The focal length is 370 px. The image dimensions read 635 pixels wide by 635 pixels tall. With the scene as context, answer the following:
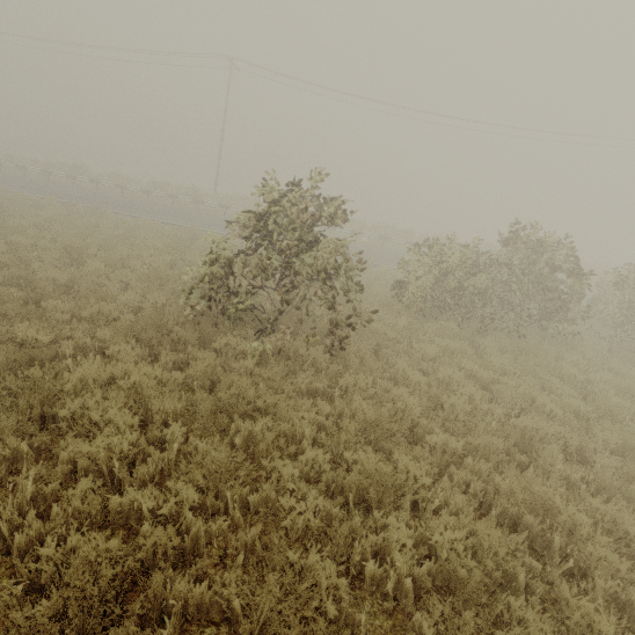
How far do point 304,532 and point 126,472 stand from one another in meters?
2.09

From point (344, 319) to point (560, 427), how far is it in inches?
168

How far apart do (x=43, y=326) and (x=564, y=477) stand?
8.80m

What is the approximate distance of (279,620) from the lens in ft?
9.94

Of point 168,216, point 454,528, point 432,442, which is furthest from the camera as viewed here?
point 168,216

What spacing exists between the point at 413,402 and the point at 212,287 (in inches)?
187

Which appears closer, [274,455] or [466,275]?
[274,455]

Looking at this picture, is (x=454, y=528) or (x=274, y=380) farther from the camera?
(x=274, y=380)

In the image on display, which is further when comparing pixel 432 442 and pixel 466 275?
pixel 466 275

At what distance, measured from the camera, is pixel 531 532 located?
468cm

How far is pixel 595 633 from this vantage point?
327 cm

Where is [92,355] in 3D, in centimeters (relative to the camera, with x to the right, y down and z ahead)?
(-382, 63, 625)

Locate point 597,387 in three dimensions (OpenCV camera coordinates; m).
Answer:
(6.72, 1.67, 9.05)

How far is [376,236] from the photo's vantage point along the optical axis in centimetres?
2699

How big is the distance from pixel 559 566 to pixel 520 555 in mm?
395

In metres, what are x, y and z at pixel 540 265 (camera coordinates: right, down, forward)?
(6.82, -1.59, 11.42)

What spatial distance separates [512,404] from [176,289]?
8550 millimetres

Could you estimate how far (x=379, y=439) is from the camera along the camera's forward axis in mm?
5734

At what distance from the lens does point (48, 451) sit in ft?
15.0

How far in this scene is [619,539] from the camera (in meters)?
4.95

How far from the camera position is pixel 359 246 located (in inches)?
976

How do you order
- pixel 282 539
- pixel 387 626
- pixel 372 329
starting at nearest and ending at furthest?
pixel 387 626 < pixel 282 539 < pixel 372 329
